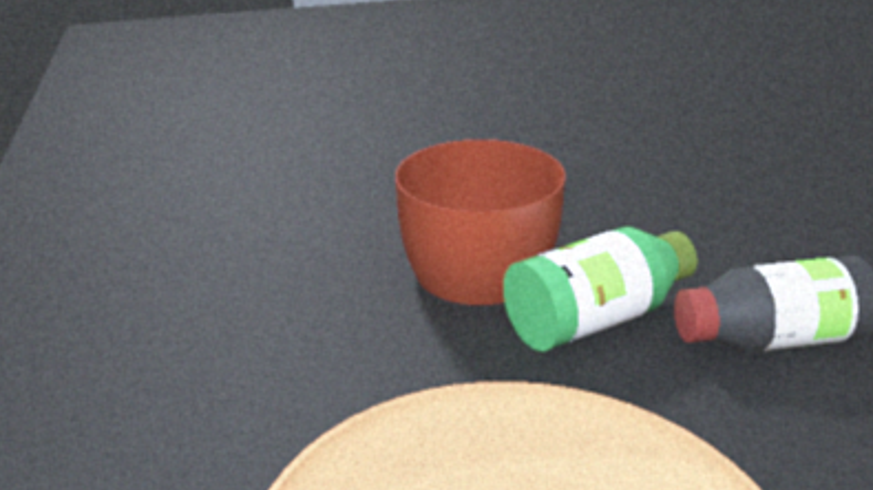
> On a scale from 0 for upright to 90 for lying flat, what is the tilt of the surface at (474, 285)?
15 degrees.
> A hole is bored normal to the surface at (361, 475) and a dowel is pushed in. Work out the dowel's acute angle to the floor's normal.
24 degrees.
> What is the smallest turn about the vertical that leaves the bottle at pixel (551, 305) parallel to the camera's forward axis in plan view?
59 degrees.
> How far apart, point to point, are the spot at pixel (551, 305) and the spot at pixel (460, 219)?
7.7 centimetres.
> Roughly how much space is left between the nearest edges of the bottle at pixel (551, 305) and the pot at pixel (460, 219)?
0.9 centimetres.
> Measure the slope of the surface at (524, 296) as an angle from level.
90 degrees.
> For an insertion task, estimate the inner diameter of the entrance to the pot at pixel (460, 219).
10.5 centimetres.
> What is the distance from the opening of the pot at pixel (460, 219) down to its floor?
6.3 centimetres.
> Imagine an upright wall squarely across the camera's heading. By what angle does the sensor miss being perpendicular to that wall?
61 degrees.
